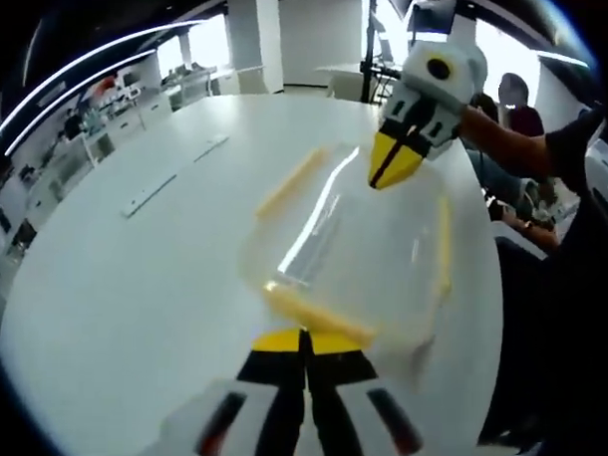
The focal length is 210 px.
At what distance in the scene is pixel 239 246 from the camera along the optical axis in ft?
0.775

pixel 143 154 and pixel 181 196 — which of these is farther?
pixel 143 154

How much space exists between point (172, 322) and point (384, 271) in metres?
0.231

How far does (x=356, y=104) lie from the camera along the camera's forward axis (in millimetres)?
635

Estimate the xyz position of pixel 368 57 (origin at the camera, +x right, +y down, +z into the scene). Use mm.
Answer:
(276, -735, 646)

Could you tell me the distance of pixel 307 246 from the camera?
235 mm

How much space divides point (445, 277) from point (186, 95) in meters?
2.742

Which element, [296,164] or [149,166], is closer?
[296,164]

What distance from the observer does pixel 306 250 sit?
0.231m

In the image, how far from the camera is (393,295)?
0.622ft

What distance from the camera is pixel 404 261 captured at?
0.709 ft

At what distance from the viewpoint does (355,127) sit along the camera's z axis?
468 mm

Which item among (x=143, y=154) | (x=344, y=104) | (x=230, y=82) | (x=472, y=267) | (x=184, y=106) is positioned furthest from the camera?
(x=230, y=82)

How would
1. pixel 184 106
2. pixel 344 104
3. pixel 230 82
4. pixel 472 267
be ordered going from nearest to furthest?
pixel 472 267, pixel 344 104, pixel 184 106, pixel 230 82

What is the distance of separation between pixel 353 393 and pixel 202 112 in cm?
92.5

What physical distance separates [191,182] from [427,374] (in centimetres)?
43.0

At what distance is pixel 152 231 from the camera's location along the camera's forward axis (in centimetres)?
25.6

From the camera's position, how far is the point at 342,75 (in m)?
1.779

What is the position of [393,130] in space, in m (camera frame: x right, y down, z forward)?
(0.083, -0.091, 0.168)

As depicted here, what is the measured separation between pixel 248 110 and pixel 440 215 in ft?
2.115

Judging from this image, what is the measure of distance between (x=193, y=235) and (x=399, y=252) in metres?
0.257

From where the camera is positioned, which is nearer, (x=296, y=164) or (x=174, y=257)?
(x=174, y=257)

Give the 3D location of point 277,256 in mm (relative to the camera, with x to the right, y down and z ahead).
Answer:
(-29, 31, 226)
